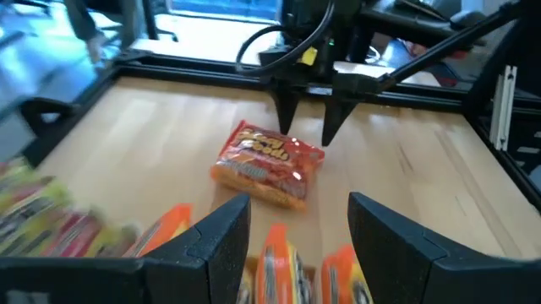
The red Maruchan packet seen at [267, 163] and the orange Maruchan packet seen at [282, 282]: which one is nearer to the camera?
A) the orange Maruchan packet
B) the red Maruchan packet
A)
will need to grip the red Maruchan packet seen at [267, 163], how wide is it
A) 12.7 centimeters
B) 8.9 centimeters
A)
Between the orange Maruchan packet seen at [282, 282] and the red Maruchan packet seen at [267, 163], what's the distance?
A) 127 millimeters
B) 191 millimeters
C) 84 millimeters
B)
